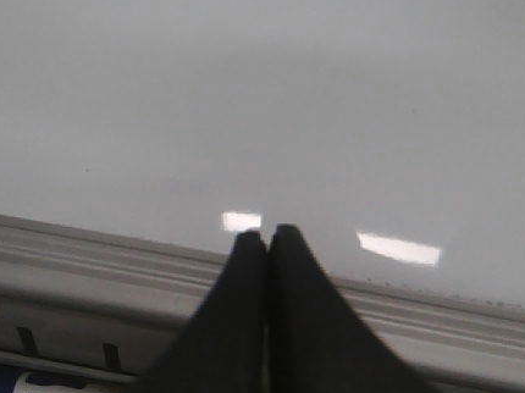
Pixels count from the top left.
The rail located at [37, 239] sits 162 mm from the gripper's fingertips.
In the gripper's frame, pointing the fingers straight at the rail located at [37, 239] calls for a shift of 95 mm left and 65 mm down.
